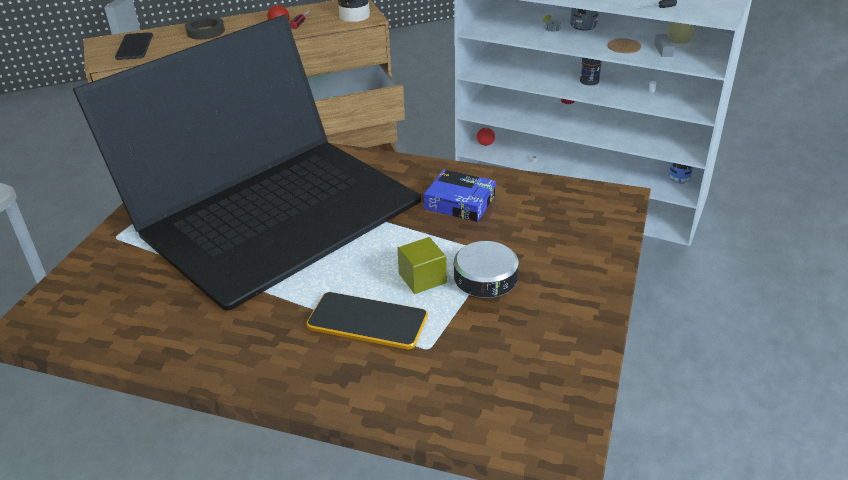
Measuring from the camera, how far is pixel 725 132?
294.1 centimetres

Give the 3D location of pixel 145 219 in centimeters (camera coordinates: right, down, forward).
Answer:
(-40.7, -3.0, 116.9)

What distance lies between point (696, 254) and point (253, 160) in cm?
156.2

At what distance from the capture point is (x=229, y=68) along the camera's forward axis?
122.4 cm

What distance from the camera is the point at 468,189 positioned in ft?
3.922

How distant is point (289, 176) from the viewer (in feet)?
4.158

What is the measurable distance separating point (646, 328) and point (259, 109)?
1.302m

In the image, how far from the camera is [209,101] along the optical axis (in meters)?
1.210

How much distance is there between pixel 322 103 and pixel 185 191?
1053 millimetres

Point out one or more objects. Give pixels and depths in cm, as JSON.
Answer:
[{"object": "cube", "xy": [422, 265], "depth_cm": 103.1}, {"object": "laptop", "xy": [234, 163], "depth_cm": 124.8}]

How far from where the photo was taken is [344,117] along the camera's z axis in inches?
88.85

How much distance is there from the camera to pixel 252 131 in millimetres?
1261

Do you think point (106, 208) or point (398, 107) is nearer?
point (398, 107)

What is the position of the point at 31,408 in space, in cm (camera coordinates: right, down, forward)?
(-97.0, 41.6, 197.9)

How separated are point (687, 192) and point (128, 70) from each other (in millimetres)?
1747

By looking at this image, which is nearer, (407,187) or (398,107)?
(407,187)

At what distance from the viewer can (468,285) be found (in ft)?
3.402

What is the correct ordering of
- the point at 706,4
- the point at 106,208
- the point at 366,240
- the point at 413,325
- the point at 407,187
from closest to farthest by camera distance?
the point at 413,325 → the point at 366,240 → the point at 407,187 → the point at 706,4 → the point at 106,208
